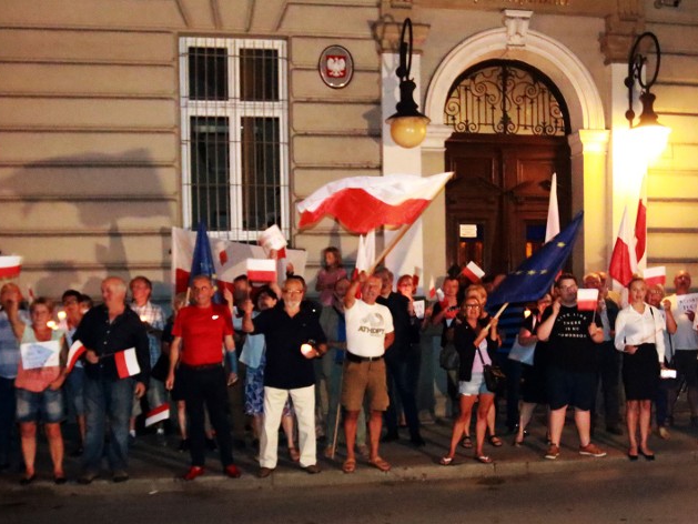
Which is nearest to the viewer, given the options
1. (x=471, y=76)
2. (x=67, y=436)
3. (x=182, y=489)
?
(x=182, y=489)

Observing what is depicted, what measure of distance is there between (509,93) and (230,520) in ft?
27.7

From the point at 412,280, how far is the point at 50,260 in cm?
485

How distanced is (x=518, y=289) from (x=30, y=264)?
6464 mm

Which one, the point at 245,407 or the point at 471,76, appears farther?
the point at 471,76

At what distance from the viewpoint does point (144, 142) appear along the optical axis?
1186 cm

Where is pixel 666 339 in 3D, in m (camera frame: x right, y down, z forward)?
(3.83, 0.93, 10.61)

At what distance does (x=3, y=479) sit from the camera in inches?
337

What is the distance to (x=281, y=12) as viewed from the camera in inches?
476

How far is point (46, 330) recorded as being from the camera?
8458mm

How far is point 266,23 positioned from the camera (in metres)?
12.1

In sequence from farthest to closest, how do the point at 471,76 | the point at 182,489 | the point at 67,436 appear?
1. the point at 471,76
2. the point at 67,436
3. the point at 182,489

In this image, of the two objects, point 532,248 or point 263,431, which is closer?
point 263,431

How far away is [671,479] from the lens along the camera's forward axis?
28.7ft

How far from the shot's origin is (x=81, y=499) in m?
8.14

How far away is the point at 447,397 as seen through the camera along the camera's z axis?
37.4 feet

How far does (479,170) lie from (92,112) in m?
5.64

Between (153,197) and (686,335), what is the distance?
7.08 meters

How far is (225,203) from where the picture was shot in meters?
12.4

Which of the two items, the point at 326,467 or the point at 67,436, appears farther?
the point at 67,436

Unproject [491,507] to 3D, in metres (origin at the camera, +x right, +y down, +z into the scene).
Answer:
(1.25, 2.16, 7.73)

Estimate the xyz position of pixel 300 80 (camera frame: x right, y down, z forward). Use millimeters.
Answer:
(-675, -2508, 12175)

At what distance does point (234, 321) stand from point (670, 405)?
18.4 feet
